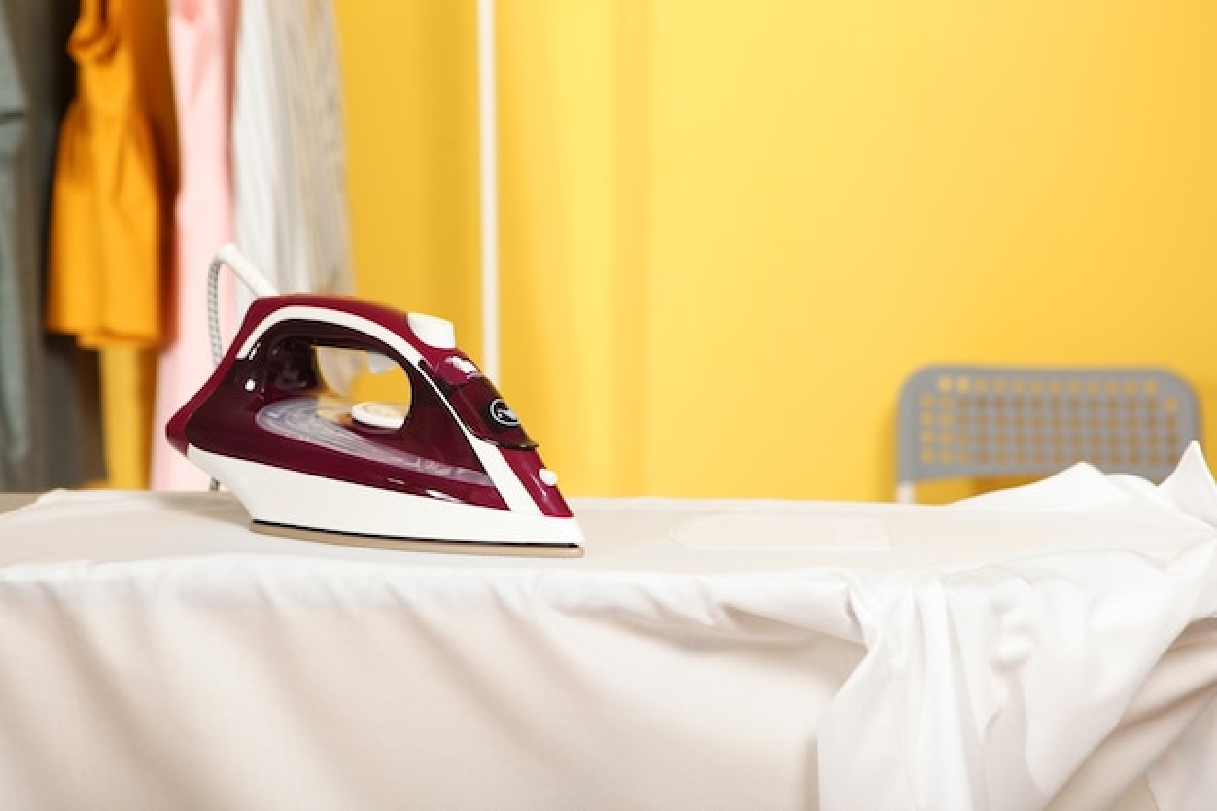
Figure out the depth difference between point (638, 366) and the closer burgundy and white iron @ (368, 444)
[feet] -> 4.5 ft
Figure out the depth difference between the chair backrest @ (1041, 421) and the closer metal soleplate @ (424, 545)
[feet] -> 4.3 ft
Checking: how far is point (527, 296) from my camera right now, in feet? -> 9.8 ft
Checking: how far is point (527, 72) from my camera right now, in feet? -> 9.7 ft
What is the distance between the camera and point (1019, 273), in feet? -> 9.5 ft
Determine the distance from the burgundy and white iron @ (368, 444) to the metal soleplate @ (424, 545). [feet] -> 0.3 ft
